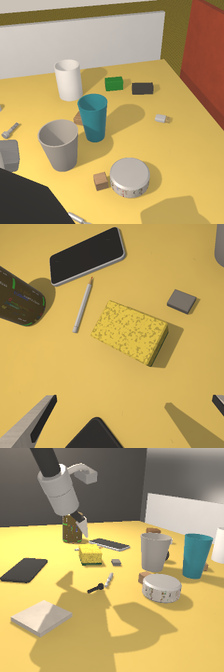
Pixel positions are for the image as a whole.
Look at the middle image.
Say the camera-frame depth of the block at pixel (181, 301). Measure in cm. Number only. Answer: 22.1
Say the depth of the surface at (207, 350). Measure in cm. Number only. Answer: 20.6
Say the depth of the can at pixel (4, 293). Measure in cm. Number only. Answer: 24.7
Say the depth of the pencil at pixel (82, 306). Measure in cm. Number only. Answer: 28.4
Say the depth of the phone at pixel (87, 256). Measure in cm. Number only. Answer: 30.6
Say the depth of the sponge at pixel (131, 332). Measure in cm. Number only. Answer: 20.8
